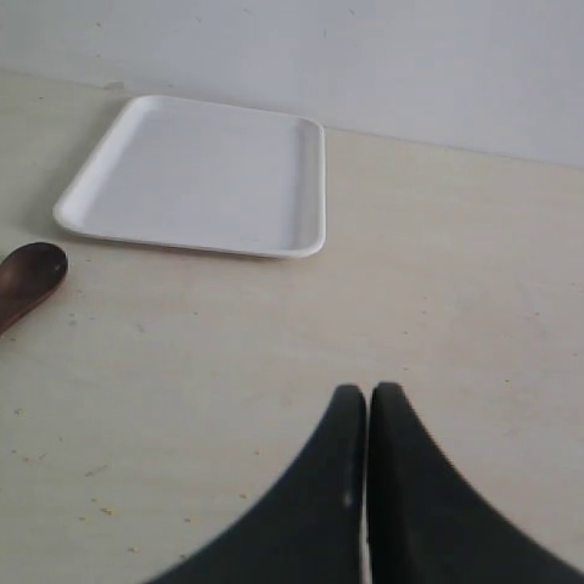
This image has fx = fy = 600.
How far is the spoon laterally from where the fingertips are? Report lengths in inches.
left: 8.2 in

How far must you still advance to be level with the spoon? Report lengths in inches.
9.8 in

